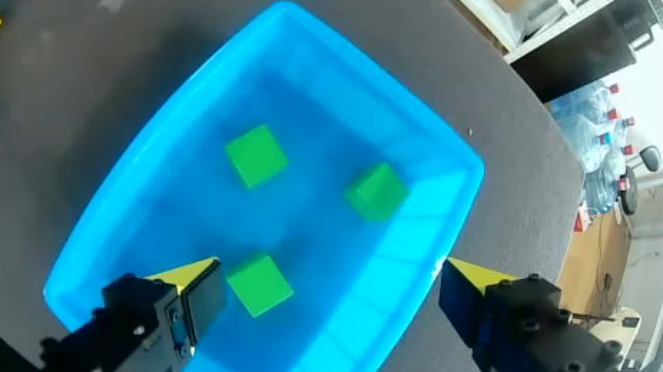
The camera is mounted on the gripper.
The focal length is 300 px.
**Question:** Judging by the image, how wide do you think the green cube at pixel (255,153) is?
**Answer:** I'd estimate 2.9 cm.

